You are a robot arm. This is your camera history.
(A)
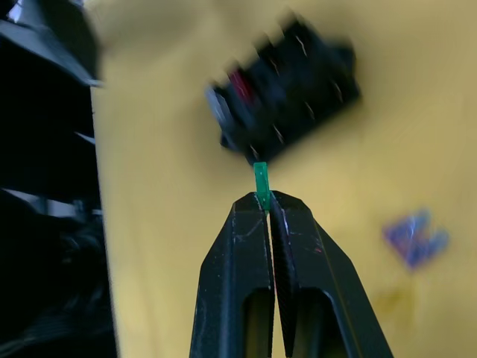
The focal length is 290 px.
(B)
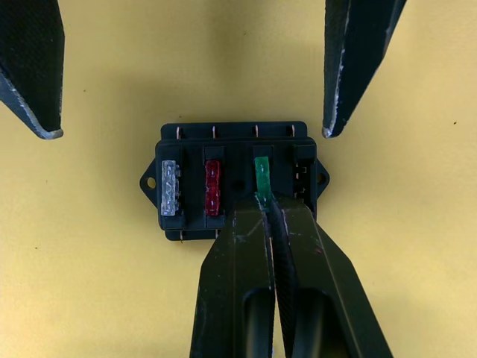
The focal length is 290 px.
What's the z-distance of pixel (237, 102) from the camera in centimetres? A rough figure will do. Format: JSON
{"estimate_cm": 13}
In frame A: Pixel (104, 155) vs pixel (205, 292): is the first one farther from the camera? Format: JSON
{"estimate": true}
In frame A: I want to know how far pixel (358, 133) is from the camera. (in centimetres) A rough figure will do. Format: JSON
{"estimate_cm": 13}
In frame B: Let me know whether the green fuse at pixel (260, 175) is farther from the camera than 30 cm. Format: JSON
{"estimate": false}
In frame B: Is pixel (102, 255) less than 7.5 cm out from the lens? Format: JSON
{"estimate": false}
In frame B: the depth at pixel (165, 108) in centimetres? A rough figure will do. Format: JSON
{"estimate_cm": 13}
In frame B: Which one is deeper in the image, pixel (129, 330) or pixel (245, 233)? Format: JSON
{"estimate": "pixel (129, 330)"}
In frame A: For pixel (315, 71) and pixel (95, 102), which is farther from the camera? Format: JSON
{"estimate": "pixel (95, 102)"}
